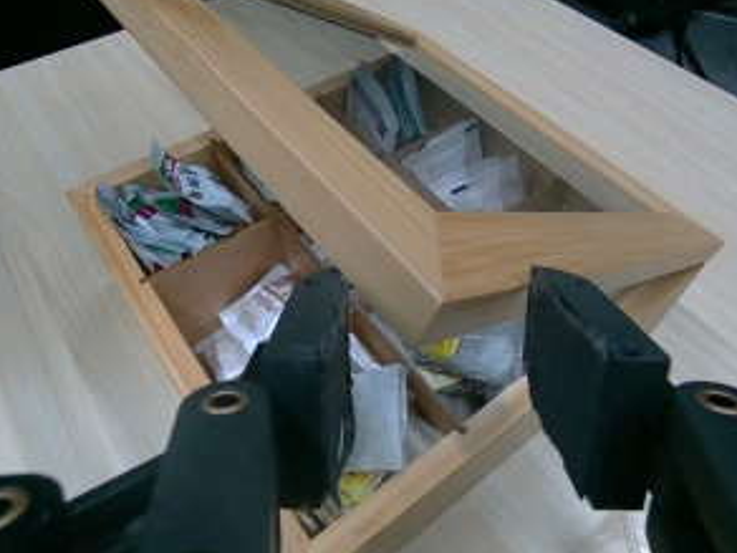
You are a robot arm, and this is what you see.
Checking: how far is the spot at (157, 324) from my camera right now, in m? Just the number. 0.239
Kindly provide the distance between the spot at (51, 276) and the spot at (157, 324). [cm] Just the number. 15.4
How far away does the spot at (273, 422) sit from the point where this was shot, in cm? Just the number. 6.7
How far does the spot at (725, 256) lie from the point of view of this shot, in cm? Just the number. 35.3
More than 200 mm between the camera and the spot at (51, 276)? Yes.
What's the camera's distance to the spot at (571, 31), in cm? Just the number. 51.6
